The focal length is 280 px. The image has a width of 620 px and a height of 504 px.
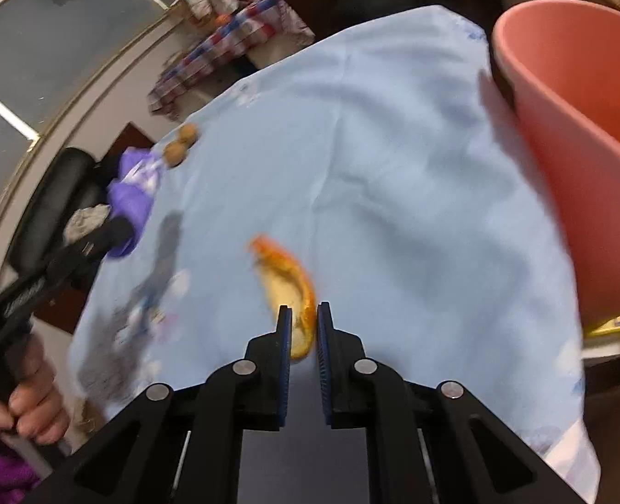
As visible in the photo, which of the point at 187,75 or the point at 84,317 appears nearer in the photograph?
the point at 84,317

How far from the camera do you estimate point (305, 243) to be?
0.556 feet

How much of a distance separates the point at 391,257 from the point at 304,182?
0.308 feet

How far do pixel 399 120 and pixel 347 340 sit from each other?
0.149m

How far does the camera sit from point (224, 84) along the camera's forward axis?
5.846 feet

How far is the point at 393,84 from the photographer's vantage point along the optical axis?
0.190 metres

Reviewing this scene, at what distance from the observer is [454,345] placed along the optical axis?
0.096 m

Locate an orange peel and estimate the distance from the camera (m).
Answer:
(288,291), 0.155 m

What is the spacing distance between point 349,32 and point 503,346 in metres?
0.335

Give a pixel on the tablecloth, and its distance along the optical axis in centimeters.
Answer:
(394, 167), 15.5 centimeters

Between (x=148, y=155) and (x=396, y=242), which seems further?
(x=148, y=155)

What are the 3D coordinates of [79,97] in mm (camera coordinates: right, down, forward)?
(-1533, -1009, 1196)

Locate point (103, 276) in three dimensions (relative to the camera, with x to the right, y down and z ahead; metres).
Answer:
(-0.319, 0.041, 0.353)

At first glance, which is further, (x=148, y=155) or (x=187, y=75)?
(x=187, y=75)

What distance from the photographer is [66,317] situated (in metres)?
1.008

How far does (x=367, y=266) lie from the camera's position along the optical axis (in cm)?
13.8

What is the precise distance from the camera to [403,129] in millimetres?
165

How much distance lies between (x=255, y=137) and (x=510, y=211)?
9.66 inches

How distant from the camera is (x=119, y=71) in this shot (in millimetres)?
1396
